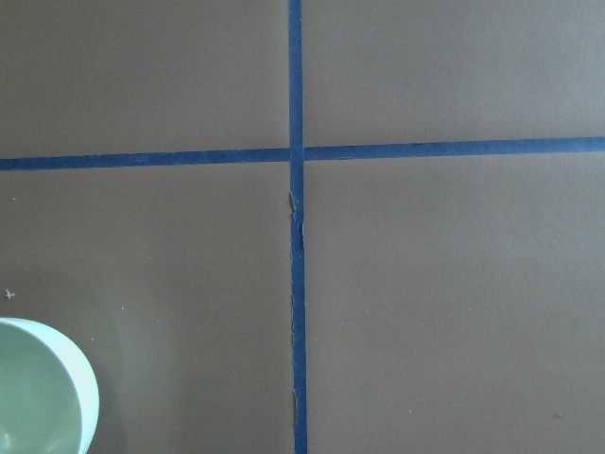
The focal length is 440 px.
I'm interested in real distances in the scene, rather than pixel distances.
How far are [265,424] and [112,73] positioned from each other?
29.7 centimetres

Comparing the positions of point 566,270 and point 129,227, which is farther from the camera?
point 129,227

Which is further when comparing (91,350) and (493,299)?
(91,350)

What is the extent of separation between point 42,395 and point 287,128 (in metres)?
0.28

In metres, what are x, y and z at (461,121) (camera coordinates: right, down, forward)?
(0.115, -0.076, 0.319)

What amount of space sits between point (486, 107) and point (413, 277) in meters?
0.14

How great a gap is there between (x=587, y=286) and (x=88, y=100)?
40.1cm

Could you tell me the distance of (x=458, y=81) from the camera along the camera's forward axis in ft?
1.05

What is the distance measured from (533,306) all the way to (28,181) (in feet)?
1.31

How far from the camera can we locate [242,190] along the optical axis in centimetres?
33.4

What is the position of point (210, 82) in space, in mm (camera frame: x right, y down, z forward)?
(-72, -109, 335)

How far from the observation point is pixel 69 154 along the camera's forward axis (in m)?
0.35

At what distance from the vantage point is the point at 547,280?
0.32 m

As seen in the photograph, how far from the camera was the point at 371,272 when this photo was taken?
0.33m

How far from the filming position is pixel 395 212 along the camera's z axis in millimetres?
324

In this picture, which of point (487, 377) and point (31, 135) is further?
point (31, 135)

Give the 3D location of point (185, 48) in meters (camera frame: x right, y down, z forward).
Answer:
(-0.091, -0.136, 0.336)

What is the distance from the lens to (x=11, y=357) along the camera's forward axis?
1.116ft

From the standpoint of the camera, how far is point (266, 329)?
13.15 inches

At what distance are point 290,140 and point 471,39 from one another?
0.15 meters

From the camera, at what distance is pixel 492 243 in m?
0.32
